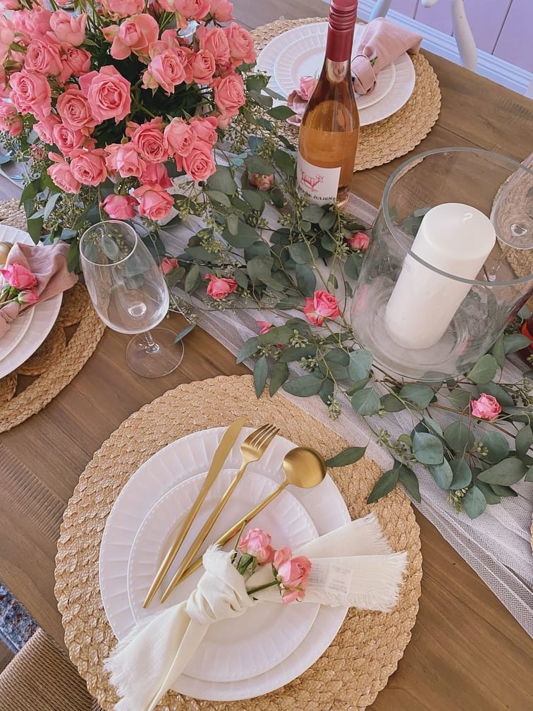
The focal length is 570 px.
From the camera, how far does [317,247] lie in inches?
32.4

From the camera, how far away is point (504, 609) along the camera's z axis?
0.60 m

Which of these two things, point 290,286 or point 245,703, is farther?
point 290,286

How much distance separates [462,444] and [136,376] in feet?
1.38

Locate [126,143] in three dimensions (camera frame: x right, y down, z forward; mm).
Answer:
(-148, -224, 598)

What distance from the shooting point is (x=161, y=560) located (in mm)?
597

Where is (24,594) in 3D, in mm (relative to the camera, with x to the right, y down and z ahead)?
(-260, 256, 607)

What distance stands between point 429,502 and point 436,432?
0.08m

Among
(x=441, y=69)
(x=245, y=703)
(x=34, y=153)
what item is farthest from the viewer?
(x=441, y=69)

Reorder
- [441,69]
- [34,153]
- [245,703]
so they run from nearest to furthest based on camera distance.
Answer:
[245,703] < [34,153] < [441,69]

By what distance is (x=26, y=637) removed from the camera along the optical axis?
1.31 metres

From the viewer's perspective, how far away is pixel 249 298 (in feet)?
2.63

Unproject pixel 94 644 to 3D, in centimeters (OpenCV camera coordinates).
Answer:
(-17, 29, 57)

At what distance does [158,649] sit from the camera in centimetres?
52

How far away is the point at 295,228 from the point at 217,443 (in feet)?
1.12

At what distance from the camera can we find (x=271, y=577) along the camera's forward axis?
553mm

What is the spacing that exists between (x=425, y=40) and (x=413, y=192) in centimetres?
198

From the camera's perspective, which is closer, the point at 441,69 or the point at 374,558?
the point at 374,558

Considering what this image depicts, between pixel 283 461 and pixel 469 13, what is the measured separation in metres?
2.14

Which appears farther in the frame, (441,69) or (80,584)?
(441,69)

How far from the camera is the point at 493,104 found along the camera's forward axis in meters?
1.03

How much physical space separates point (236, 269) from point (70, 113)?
0.96ft

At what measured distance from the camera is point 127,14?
0.55m
